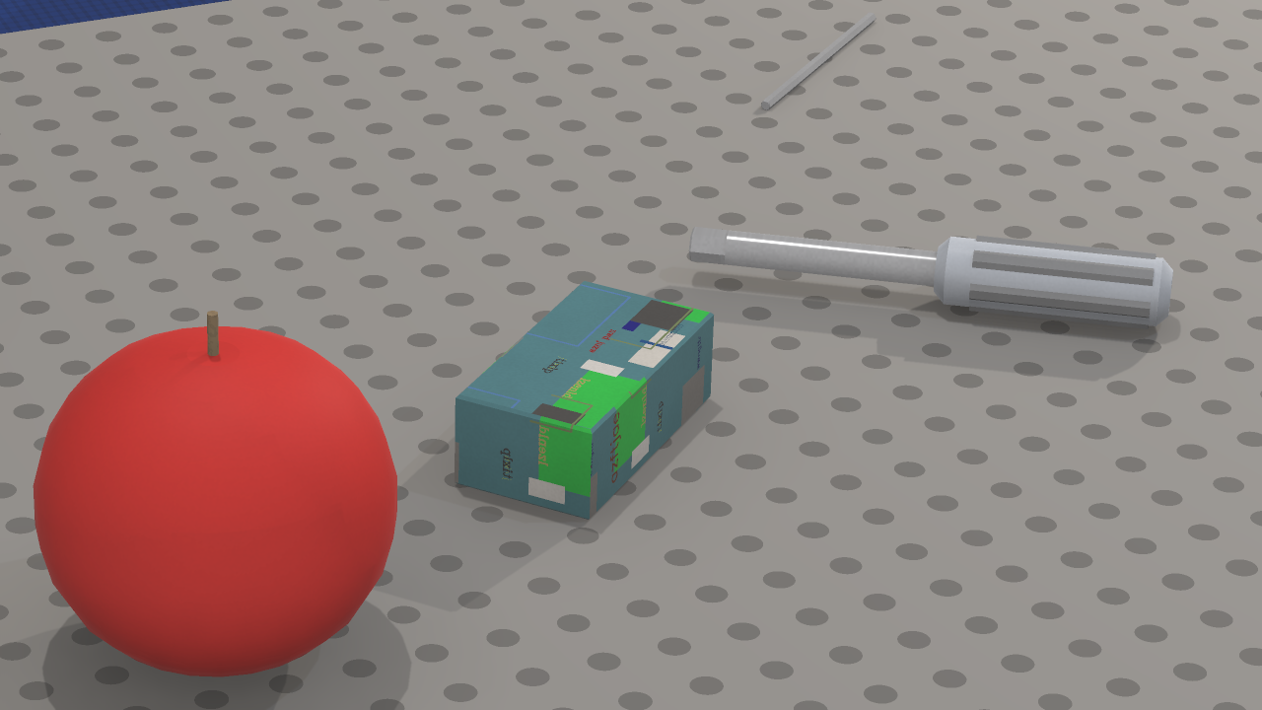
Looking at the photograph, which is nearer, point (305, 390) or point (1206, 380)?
point (305, 390)

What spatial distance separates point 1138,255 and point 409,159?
21.8 centimetres

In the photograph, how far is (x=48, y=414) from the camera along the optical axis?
3.483ft

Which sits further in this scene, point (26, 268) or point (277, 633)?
point (26, 268)

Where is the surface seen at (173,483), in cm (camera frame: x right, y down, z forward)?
(-10.0, 2.8, 91.1)

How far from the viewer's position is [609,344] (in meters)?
1.049

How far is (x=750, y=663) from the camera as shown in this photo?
3.177 ft

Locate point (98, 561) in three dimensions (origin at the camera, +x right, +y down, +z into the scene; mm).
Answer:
(-118, 46, 920)

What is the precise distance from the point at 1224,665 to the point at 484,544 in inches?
7.10

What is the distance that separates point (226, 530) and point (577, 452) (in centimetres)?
12.9

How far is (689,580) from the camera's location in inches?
39.37

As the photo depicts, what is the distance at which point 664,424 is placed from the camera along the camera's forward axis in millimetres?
1053

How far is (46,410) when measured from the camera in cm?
106.3

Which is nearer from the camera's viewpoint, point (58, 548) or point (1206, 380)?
point (58, 548)

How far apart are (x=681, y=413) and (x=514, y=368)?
0.166 ft

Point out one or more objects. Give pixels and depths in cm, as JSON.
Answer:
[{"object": "screwdriver", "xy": [974, 272], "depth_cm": 111.5}]

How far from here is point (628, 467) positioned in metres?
1.038

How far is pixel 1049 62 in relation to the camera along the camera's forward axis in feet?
4.169
